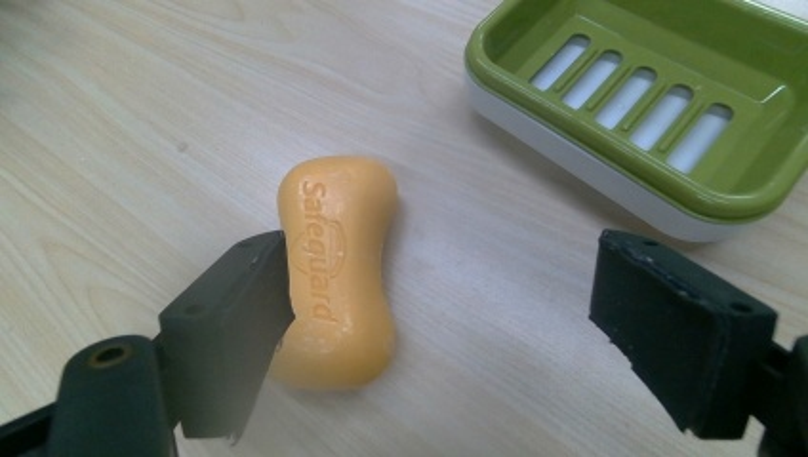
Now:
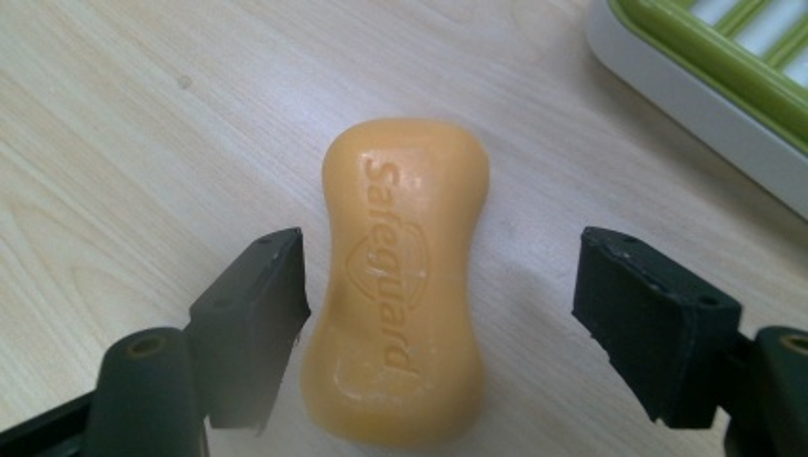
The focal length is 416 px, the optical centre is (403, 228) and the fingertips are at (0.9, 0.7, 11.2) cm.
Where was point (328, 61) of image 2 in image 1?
[288, 126]
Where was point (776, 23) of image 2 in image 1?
[588, 87]
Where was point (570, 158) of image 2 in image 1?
[463, 180]
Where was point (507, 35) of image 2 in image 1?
[417, 99]
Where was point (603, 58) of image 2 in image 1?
[477, 109]
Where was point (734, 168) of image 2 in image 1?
[581, 180]
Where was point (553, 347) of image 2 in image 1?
[455, 317]
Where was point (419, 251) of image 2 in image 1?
[338, 239]
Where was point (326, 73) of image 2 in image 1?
[286, 134]
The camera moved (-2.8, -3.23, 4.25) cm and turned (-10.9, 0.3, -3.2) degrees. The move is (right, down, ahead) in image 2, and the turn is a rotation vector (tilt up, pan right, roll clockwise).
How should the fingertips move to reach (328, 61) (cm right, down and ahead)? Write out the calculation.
In image 1: (288, 126)
Lens distortion: small
Corrected for the turn = (288, 126) rotated by (10.9, -0.3, 3.2) degrees = (286, 30)
Disparity in x = 286 - 328 = -42 px
Pixels from centre = 286 - 403 = -117 px
Depth = (focal length × move right - pixels from centre × move ahead) / disparity = (416 × (-2.8) - (-117) × 4.25) / (-42) = (-1164.8 - (-497.25)) / (-42) = -667.55 / (-42) = 15.9 cm
Right of the camera = (x - centre x) × depth / focal length = (328 - 403) × 15.9 / 416 = -2.9 cm
Down from the camera = (y - centre y) × depth / focal length = (61 - 228) × 15.9 / 416 = -6.4 cm
Offset = (right, down, depth) - fingertips = (-2.9, -6.4, 15.9) - (0.9, 0.7, 11.2) = (-3.8, -7.1, 4.7) cm
Is that point where the fingertips would close? no
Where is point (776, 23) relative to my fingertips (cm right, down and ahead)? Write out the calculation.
In image 1: (588, 87)
Lens distortion: small
Corrected for the turn = (588, 87) rotated by (10.9, -0.3, 3.2) degrees = (612, 4)
Disparity in x = 612 - 776 = -164 px
Pixels from centre = 612 - 403 = 209 px
Depth = (focal length × move right - pixels from centre × move ahead) / disparity = (416 × (-2.8) - 209 × 4.25) / (-164) = (-1164.8 - 888.25) / (-164) = -2053.05 / (-164) = 12.5 cm
Right of the camera = (x - centre x) × depth / focal length = (776 - 403) × 12.5 / 416 = 11.2 cm
Down from the camera = (y - centre y) × depth / focal length = (23 - 228) × 12.5 / 416 = -6.2 cm
Offset = (right, down, depth) - fingertips = (11.2, -6.2, 12.5) - (0.9, 0.7, 11.2) = (10.3, -6.9, 1.3) cm
Is that point where the fingertips would close? no
